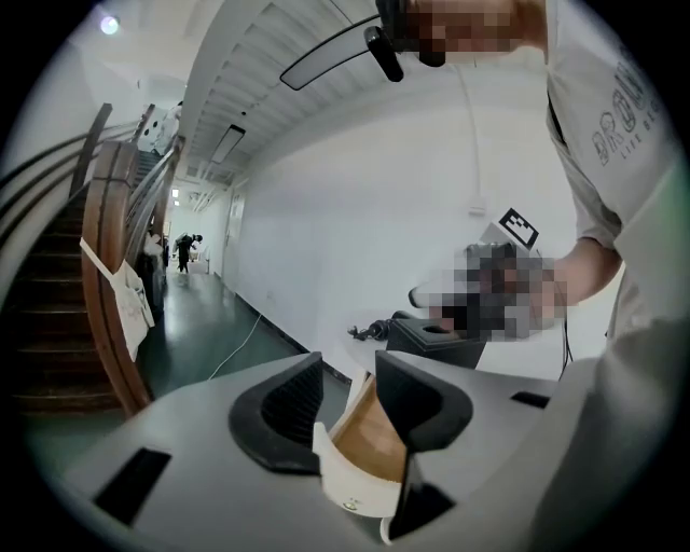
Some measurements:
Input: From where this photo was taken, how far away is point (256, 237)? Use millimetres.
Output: roughly 2034 mm
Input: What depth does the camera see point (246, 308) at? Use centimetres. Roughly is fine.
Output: roughly 218 cm
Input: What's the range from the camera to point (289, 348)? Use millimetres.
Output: roughly 1489 mm
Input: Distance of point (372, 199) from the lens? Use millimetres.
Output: roughly 1021 mm
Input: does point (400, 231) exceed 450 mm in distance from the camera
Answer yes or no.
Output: yes
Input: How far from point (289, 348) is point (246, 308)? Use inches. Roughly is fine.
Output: roughly 46 in
